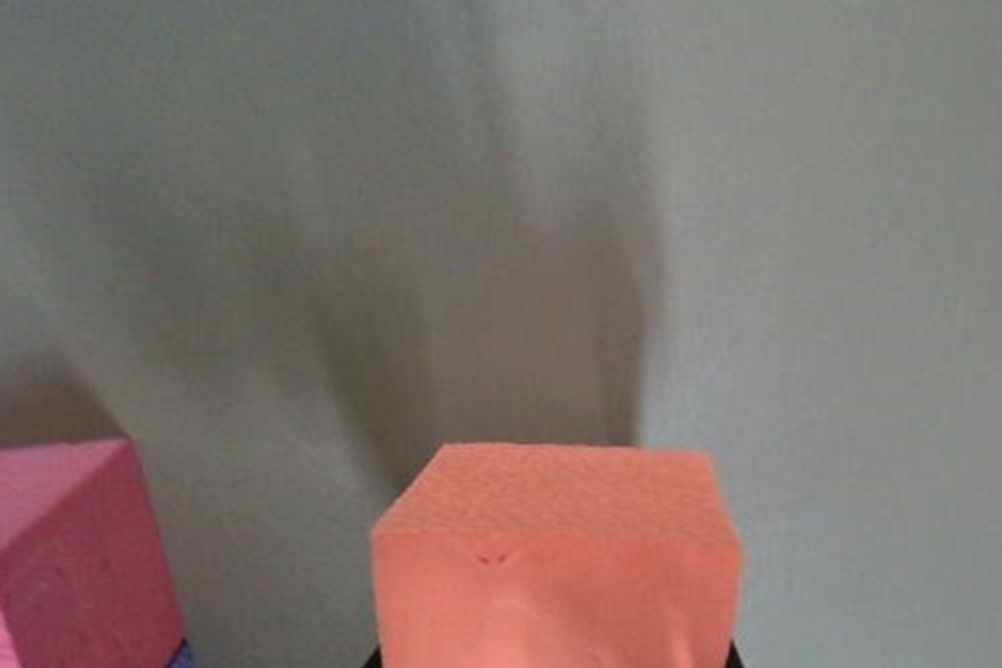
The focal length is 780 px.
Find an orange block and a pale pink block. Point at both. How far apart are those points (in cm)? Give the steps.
Orange block: at (557, 581), depth ≈ 12.1 cm
Pale pink block: at (73, 621), depth ≈ 16.5 cm
Gap in the image plane ≈ 10.9 cm
Depth gap = 16.5 - 12.1 = 4.4 cm
Distance = sqrt(gap in the image plane^2 + depth gap^2) = sqrt(10.9^2 + 4.4^2) = 11.8 cm
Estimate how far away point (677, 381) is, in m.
0.212
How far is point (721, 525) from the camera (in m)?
0.129
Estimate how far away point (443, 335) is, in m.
0.199
